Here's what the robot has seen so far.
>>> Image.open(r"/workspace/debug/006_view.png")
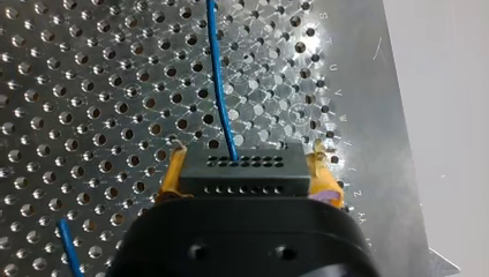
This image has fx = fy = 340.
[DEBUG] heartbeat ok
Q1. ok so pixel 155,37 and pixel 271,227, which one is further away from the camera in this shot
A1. pixel 155,37

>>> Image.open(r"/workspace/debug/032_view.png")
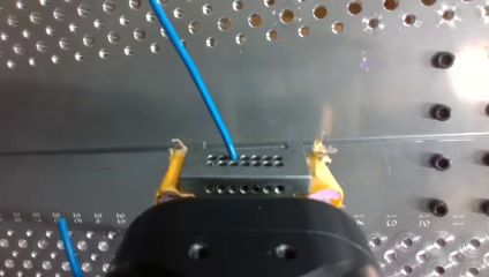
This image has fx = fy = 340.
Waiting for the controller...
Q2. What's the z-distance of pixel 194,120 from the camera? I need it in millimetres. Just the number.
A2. 242

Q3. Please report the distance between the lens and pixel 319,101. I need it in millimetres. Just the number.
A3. 221

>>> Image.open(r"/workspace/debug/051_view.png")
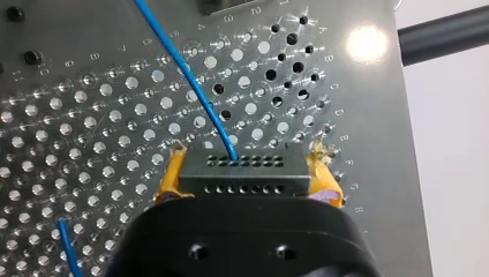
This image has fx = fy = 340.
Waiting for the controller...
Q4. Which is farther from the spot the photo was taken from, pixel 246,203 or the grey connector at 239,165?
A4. grey connector at 239,165

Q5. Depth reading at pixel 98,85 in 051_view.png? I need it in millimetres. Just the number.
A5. 256

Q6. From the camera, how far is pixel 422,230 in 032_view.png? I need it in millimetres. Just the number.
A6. 225

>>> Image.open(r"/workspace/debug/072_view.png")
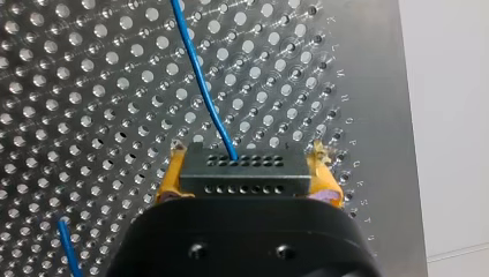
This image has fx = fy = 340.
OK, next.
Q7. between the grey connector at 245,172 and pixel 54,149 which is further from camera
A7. pixel 54,149

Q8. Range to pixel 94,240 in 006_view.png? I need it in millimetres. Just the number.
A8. 254

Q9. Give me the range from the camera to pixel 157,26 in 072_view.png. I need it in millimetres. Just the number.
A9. 254

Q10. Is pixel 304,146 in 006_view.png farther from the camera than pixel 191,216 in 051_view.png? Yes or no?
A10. yes

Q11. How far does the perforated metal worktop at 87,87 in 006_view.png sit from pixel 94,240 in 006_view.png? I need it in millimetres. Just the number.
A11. 113

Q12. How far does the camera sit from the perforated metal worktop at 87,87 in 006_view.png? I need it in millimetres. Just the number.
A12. 254

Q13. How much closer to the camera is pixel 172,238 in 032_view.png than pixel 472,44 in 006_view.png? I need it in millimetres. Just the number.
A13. 209

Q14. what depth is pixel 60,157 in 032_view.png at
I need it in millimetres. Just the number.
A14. 273

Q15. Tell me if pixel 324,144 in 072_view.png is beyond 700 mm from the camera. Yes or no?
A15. no

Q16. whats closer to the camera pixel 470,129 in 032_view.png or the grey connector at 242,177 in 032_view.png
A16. grey connector at 242,177 in 032_view.png

